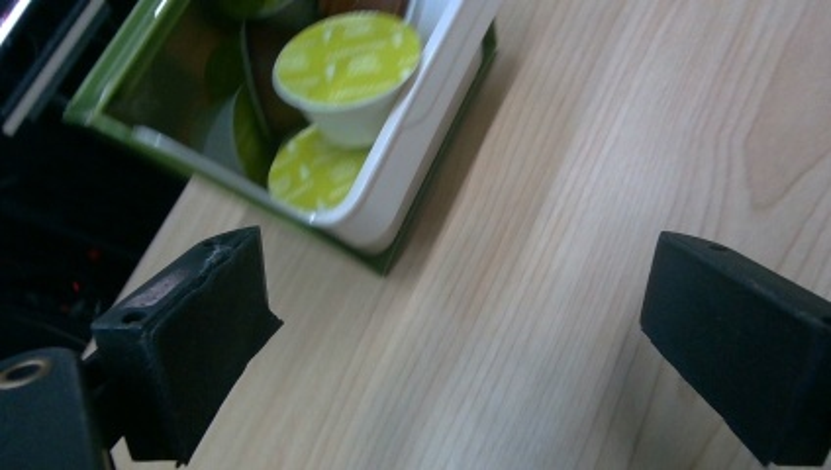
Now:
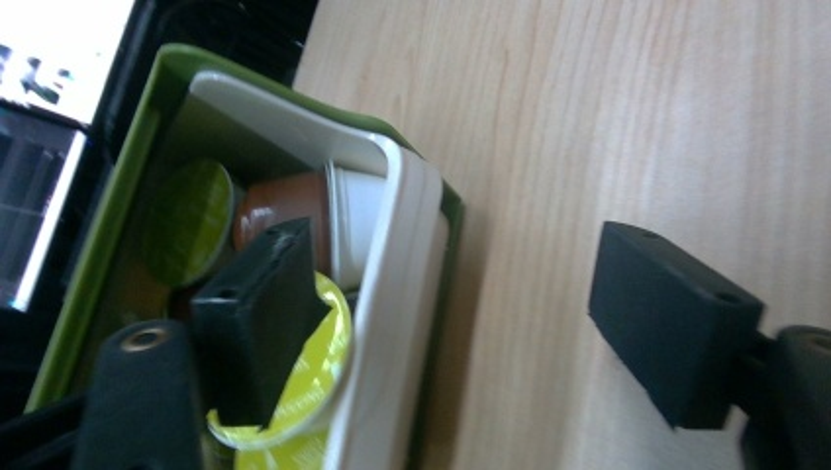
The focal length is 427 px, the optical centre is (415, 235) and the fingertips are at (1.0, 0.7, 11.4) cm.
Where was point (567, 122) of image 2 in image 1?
out of view
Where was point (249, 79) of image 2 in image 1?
out of view
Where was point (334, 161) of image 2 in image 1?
out of view
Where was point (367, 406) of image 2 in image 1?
[417, 115]
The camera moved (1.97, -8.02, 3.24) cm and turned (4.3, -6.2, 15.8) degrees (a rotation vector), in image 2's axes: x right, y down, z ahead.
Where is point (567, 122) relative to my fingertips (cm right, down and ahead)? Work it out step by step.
Same point in image 1: out of view, so can't triangulate
Depth: about 16.7 cm
Right of the camera = (x - centre x) * depth / focal length = (567 - 415) * 16.7 / 427 = 5.9 cm
Down from the camera = (y - centre y) * depth / focal length = (122 - 235) * 16.7 / 427 = -4.4 cm
From the fingertips = (right, down, depth) - fingertips = (5.9, -4.4, 16.7) - (1.0, 0.7, 11.4) = (4.9, -5.1, 5.3) cm
If I closed now, would that point be between the fingertips? no
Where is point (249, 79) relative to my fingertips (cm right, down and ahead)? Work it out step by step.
Same point in image 1: out of view, so can't triangulate
Depth: about 12.8 cm
Right of the camera = (x - centre x) * depth / focal length = (249 - 415) * 12.8 / 427 = -5.0 cm
Down from the camera = (y - centre y) * depth / focal length = (79 - 235) * 12.8 / 427 = -4.7 cm
From the fingertips = (right, down, depth) - fingertips = (-5.0, -4.7, 12.8) - (1.0, 0.7, 11.4) = (-6.0, -5.4, 1.4) cm
If I closed now, would that point be between the fingertips? no
